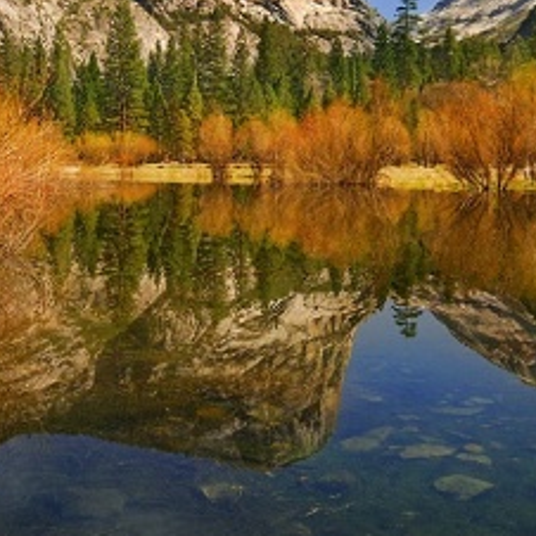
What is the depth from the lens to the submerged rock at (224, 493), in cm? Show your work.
Opposite edges: (198, 489), (244, 489)
Physical span parallel to the image plane ≈ 32.6 cm
Span in the image = 244 − 198 = 46 px
Focal length ≈ 790 px
Distance = focal length × physical span ÷ span in the image = 790 × 32.6 ÷ 46 = 559.9 cm
